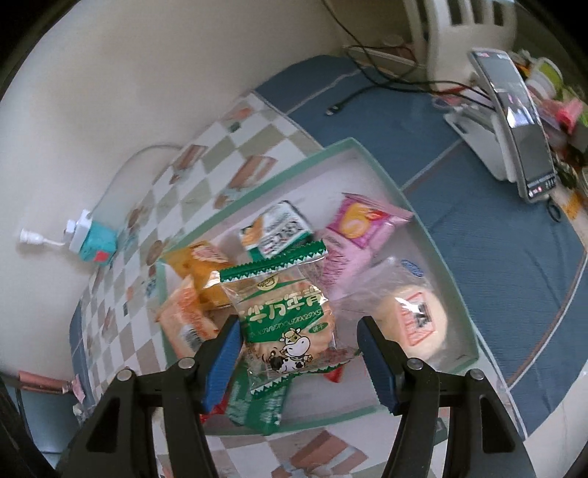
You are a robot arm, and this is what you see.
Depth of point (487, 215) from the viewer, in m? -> approximately 0.157 meters
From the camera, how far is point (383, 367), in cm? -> approximately 7.3 centimeters
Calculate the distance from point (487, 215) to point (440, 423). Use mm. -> approximately 192 millimeters
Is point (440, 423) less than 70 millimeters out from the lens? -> nope
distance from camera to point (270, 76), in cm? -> approximately 36.8 centimeters
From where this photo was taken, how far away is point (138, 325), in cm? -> approximately 30.2 centimeters
